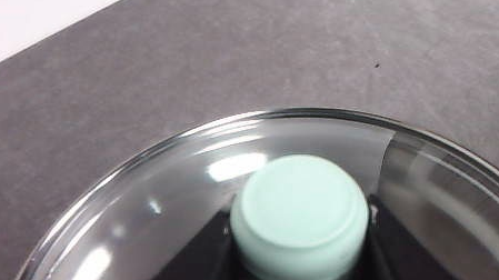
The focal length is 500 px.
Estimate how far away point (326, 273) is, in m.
0.103
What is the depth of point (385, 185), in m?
0.182
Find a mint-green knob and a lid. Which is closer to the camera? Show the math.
Mint-green knob: at (300, 211), depth ≈ 10.8 cm
Lid: at (471, 217), depth ≈ 17.2 cm
Depths: 10.8 < 17.2
Answer: mint-green knob
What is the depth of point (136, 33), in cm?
50.1
